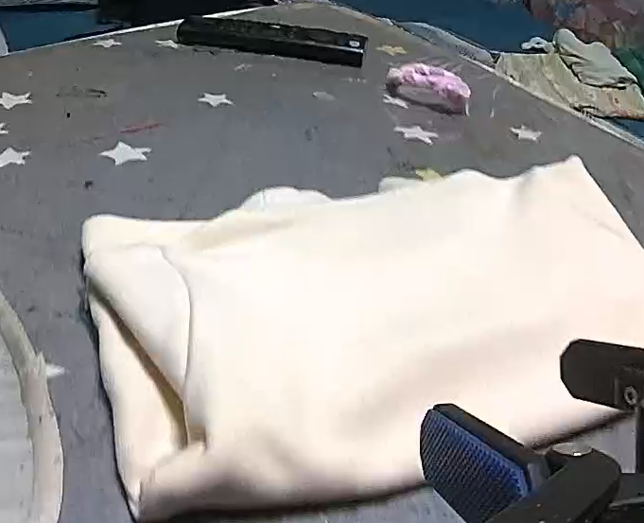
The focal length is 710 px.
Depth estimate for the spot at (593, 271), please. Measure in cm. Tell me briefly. Depth: 31.3 cm.
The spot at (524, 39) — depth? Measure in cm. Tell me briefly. It's roughly 167.8 cm from the lens.
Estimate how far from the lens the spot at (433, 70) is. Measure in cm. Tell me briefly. Looks like 55.2 cm.
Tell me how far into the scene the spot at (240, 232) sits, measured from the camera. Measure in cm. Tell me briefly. Roughly 31.9 cm.
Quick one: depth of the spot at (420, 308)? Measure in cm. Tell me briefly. It's roughly 28.0 cm from the lens.
